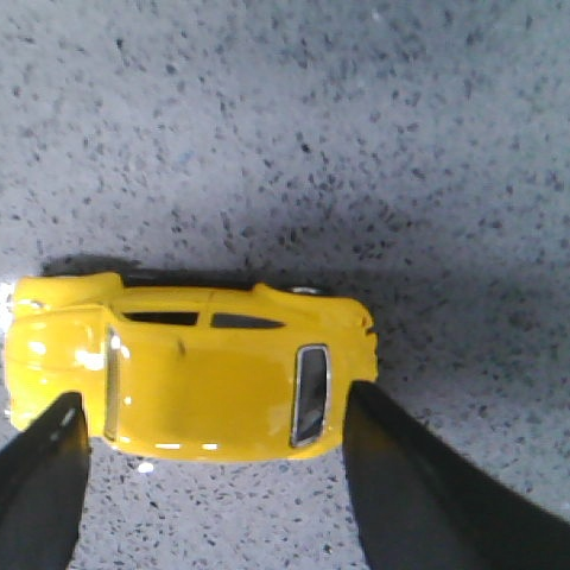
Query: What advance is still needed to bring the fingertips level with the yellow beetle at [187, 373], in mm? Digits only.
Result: 23
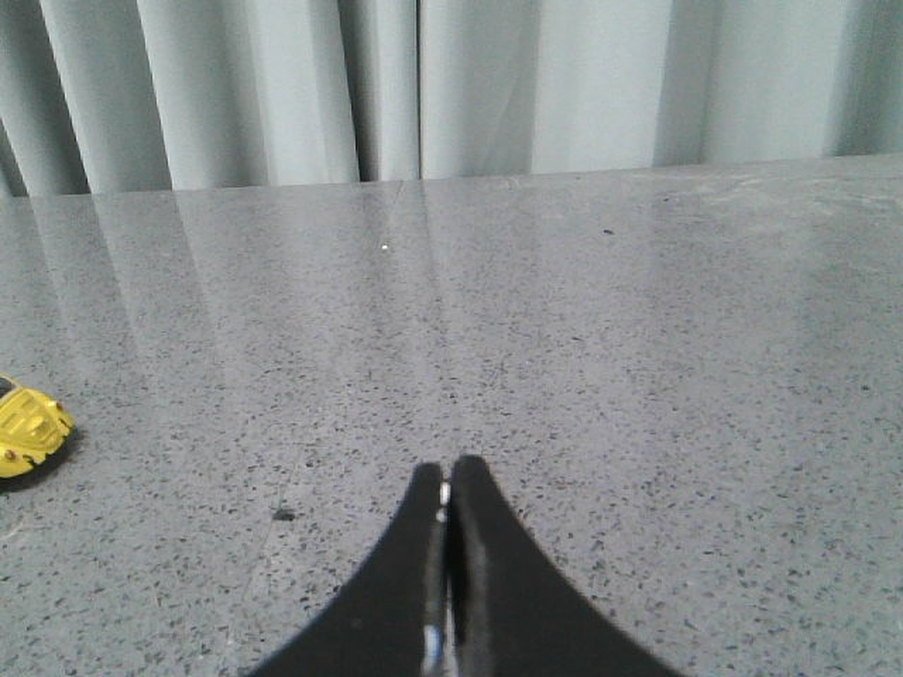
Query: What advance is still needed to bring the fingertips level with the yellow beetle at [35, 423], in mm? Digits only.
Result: 143
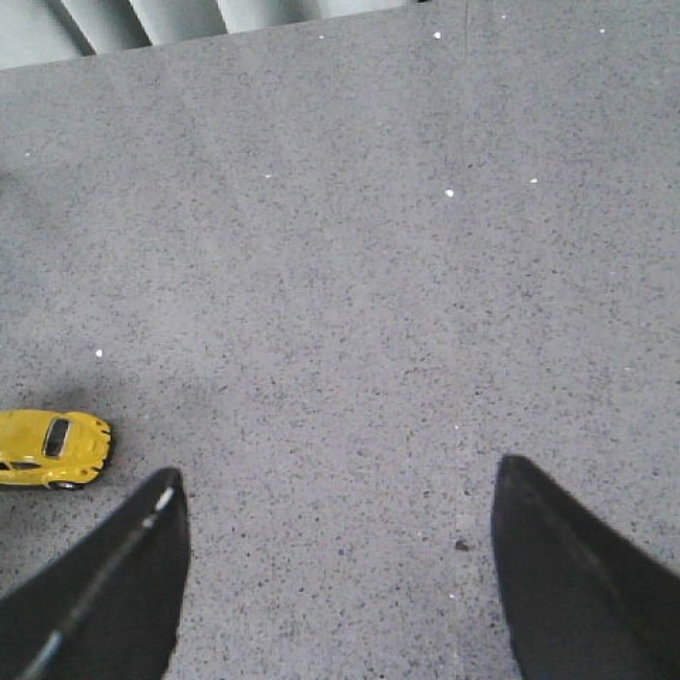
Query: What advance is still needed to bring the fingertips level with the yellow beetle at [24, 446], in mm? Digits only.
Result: 269
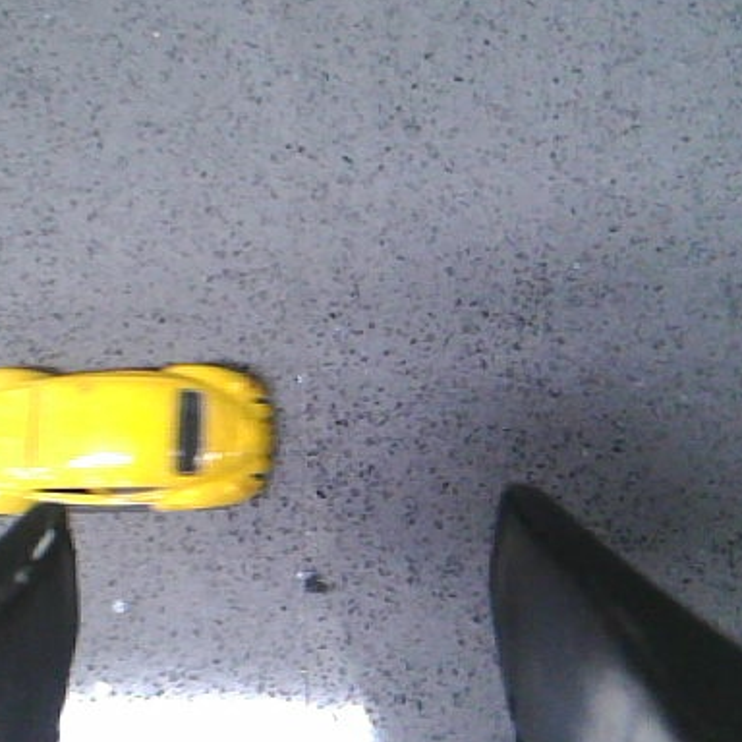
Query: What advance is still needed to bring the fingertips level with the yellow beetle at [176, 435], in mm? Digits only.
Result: 157
